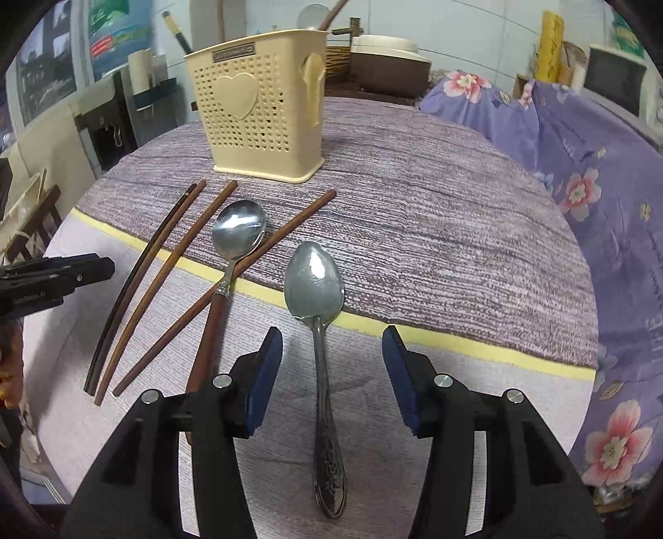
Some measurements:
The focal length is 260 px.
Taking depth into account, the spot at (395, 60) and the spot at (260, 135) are 55 centimetres apart.
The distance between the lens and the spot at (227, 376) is 7 centimetres.
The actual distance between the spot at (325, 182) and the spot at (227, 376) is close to 22 centimetres.
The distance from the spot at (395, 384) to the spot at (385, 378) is 4 centimetres.
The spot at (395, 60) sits 49 centimetres from the camera.
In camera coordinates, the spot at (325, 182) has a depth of 25 centimetres.
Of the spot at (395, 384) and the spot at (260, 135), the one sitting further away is the spot at (260, 135).
